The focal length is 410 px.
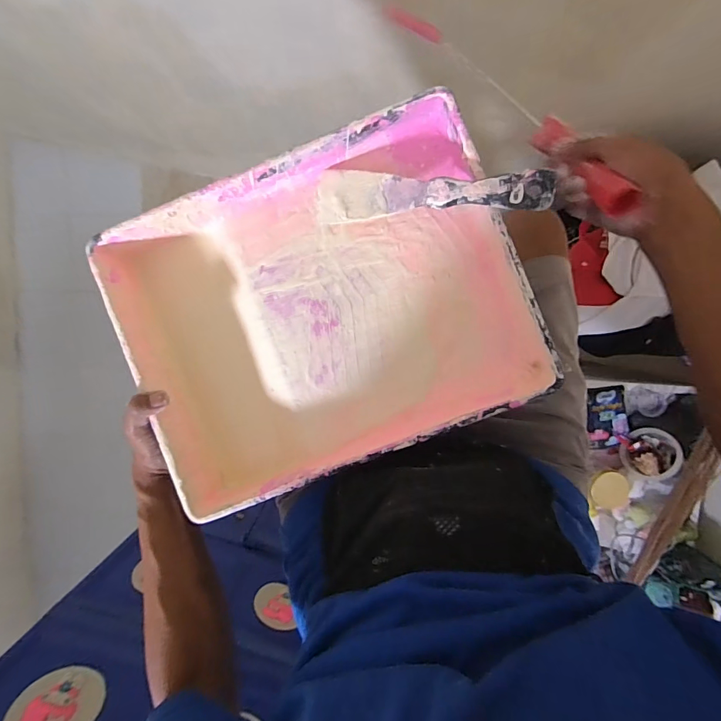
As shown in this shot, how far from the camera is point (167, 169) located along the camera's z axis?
2024 mm

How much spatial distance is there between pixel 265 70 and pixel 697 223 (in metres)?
1.13

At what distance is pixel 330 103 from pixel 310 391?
1.03 metres

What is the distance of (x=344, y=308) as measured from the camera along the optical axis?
1.313 ft

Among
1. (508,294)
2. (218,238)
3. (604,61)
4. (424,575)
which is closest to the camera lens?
(424,575)

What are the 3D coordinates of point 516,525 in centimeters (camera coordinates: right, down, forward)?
(14.7, 15.6, 39.2)

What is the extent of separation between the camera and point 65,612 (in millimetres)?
1003

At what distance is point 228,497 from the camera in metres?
0.41

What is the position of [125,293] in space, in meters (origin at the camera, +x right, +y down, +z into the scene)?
(-0.222, -0.064, 0.393)

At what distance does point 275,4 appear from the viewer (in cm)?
88.7

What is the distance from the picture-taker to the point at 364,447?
0.39m

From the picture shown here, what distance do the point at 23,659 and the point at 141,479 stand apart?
87.3 centimetres

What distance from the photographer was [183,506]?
0.38 meters

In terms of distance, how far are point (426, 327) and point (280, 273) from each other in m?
0.15

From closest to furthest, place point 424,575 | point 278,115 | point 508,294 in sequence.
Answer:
point 424,575
point 508,294
point 278,115

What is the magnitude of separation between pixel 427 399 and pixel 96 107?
5.795ft

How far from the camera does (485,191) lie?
0.33m

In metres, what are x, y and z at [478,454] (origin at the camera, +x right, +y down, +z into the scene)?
(0.117, 0.093, 0.411)

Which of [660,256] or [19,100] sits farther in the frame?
[19,100]

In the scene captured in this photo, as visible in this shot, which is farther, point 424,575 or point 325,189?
point 325,189

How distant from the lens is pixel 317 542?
16.46 inches

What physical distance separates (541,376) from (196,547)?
37.3 cm

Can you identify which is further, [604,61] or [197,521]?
[604,61]
